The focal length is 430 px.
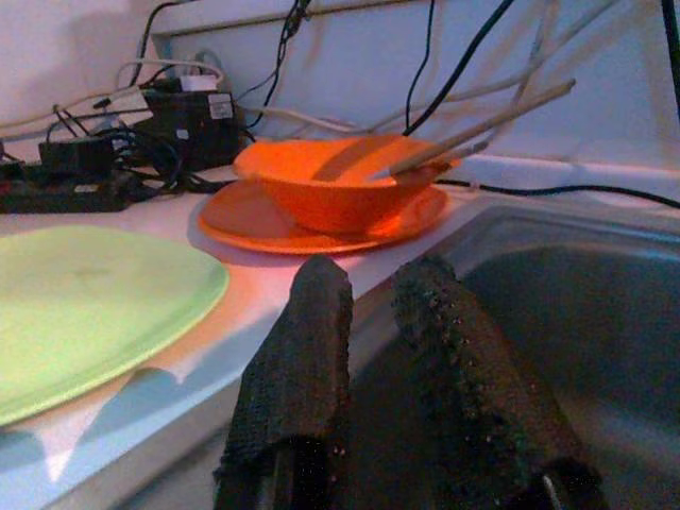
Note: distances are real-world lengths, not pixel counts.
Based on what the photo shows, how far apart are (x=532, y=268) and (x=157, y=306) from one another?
0.896 ft

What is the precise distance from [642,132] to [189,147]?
0.530 metres

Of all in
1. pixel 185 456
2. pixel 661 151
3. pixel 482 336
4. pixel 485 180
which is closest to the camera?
pixel 482 336

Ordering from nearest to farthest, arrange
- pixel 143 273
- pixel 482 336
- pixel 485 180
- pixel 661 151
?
pixel 482 336
pixel 143 273
pixel 661 151
pixel 485 180

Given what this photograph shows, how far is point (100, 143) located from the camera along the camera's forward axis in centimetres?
46.3

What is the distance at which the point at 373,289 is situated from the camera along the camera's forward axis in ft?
0.890

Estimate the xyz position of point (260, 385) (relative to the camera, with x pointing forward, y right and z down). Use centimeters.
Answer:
(6.5, -1.2, 2.1)

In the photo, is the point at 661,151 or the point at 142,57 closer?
the point at 661,151

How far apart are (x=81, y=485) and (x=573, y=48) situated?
45.7 centimetres

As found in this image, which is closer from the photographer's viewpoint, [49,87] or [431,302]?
[431,302]

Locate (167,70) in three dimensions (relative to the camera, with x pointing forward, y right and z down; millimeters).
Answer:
(672, -274, -282)

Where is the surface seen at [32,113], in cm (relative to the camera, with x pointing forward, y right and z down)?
(62.6, -45.6, -20.1)

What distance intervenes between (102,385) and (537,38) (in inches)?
16.89

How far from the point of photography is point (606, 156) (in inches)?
15.76

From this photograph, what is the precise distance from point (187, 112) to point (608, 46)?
1.634ft

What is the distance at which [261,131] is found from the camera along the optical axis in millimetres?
640

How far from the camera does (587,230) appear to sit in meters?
0.350

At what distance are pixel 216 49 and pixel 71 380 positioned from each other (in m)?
0.611

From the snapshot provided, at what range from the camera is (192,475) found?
0.491 feet

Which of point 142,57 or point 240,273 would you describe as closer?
point 240,273

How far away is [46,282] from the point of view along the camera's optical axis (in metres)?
0.292

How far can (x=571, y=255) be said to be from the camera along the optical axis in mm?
335

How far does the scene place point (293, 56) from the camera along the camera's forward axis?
56.9 centimetres
